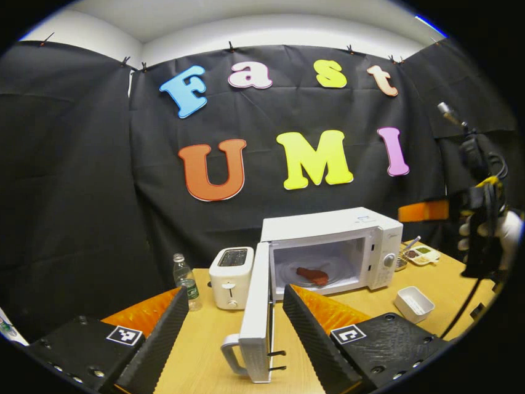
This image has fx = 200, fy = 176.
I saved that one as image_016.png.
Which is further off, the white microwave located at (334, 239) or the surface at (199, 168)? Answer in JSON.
{"result": "surface at (199, 168)"}

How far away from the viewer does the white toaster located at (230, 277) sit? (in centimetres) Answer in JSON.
{"result_cm": 46.7}

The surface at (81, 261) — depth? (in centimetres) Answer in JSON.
{"result_cm": 47.6}

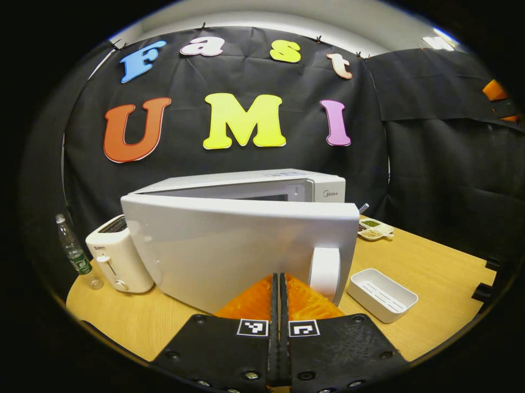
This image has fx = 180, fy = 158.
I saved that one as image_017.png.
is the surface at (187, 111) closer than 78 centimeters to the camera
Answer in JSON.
{"result": true}

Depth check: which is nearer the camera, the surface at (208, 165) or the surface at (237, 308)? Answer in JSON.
{"result": "surface at (237, 308)"}

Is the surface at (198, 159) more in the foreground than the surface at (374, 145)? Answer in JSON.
{"result": true}

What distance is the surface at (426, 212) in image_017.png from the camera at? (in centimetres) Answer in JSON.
{"result_cm": 71.2}

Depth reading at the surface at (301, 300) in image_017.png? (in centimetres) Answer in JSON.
{"result_cm": 9.2}

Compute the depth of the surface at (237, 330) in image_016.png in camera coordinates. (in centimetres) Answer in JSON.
{"result_cm": 40.0}

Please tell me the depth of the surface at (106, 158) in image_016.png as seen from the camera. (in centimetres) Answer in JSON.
{"result_cm": 62.1}

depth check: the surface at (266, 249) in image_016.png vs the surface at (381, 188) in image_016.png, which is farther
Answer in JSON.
{"result": "surface at (381, 188) in image_016.png"}

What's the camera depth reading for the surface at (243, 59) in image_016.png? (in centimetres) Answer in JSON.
{"result_cm": 82.1}

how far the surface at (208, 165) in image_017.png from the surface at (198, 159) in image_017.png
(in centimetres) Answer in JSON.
{"result_cm": 5.0}

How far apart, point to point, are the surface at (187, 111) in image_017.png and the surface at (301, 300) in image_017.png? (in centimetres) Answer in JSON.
{"result_cm": 74.5}

